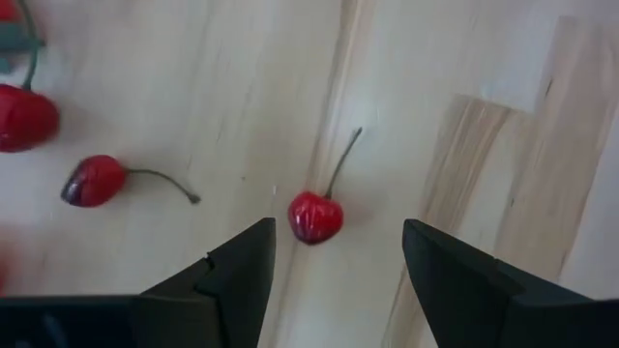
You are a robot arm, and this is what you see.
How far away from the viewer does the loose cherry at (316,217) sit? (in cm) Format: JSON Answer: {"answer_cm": 13.5}
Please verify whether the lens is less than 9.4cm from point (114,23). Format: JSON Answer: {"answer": false}
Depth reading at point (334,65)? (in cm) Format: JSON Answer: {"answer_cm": 14.3}
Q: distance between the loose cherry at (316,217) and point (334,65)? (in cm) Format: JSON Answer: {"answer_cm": 6.9}
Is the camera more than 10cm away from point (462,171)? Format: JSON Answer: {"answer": true}
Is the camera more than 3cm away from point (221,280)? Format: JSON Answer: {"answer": true}
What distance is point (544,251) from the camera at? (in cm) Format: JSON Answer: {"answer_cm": 16.4}
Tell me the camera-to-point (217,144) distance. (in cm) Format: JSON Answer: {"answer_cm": 14.3}
